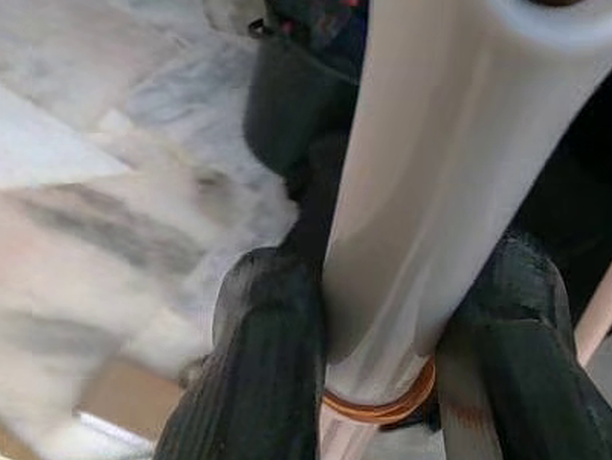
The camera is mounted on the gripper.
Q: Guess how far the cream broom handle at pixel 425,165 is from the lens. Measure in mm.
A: 64 millimeters
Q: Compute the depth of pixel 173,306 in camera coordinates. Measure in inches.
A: 33.9 inches
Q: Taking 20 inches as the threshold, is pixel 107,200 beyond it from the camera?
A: yes
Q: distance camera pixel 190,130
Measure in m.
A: 1.052 meters
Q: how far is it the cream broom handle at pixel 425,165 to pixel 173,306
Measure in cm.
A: 82.7 centimeters
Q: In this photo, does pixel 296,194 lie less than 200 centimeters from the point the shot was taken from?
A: yes
